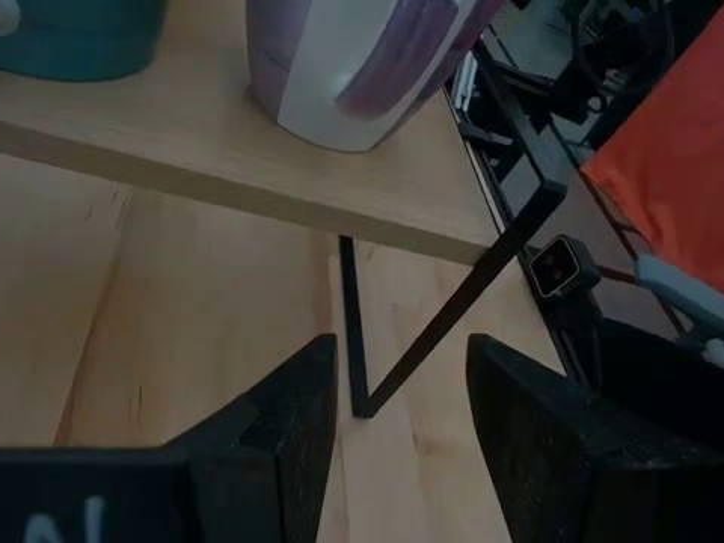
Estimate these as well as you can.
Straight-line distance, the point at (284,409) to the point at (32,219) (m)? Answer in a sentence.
My estimate is 0.287 m.
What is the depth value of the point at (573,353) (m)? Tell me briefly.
Roughly 0.405 m.
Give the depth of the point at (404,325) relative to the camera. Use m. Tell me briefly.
Around 0.353 m.
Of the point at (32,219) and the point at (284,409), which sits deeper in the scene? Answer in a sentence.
The point at (32,219) is the farther one.
